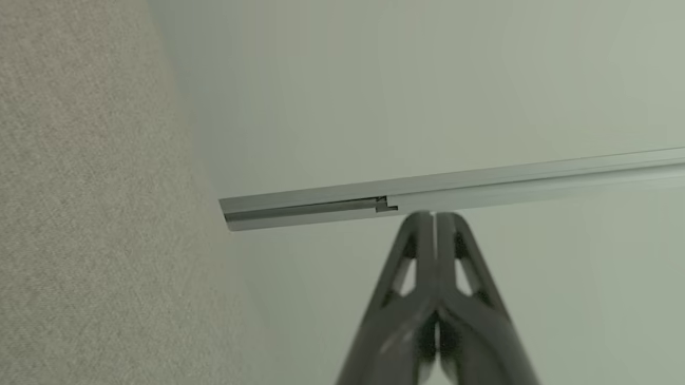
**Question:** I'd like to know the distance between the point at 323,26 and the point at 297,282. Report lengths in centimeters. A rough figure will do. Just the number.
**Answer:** 42

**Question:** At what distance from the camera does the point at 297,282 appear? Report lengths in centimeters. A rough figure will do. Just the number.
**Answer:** 87

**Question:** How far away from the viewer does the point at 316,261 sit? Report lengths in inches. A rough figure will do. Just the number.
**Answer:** 33

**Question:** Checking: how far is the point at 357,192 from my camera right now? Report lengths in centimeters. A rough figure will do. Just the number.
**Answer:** 78

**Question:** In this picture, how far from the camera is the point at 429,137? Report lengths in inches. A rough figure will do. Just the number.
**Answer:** 28

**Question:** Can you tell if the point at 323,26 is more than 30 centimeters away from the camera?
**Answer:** Yes.

